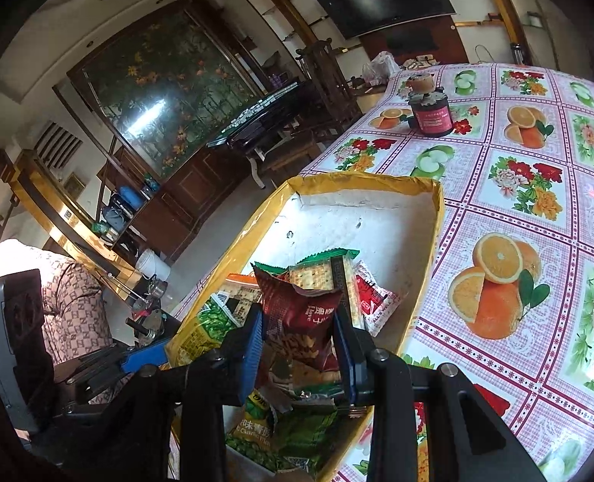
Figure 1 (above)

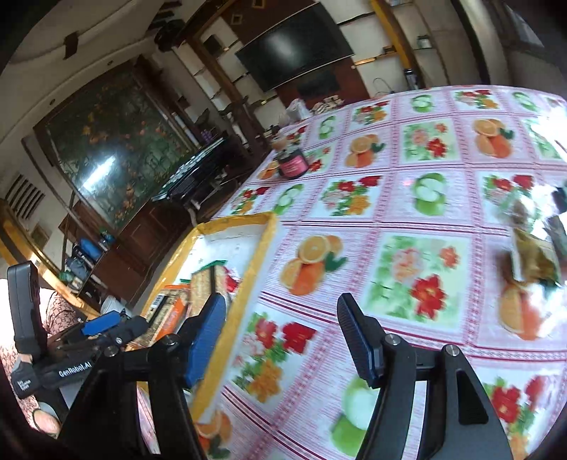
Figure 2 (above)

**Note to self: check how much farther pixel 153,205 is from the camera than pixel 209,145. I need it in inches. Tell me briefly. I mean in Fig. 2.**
by 25.1 inches

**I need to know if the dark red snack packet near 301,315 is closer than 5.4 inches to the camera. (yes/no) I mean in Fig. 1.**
yes

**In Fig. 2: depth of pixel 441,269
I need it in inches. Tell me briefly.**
About 6.2 inches from the camera.

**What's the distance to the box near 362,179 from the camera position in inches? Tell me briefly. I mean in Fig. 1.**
Depth: 9.0 inches.

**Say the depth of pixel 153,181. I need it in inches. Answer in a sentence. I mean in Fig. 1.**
It's about 90.0 inches away.

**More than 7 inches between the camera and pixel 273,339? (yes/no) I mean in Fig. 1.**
no

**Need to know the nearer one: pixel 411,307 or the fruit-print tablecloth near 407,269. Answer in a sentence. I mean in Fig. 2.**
Pixel 411,307 sits closer.

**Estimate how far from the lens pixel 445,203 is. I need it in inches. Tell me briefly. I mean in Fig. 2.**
7.7 inches.

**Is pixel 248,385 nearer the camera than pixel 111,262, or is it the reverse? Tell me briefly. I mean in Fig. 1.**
pixel 248,385

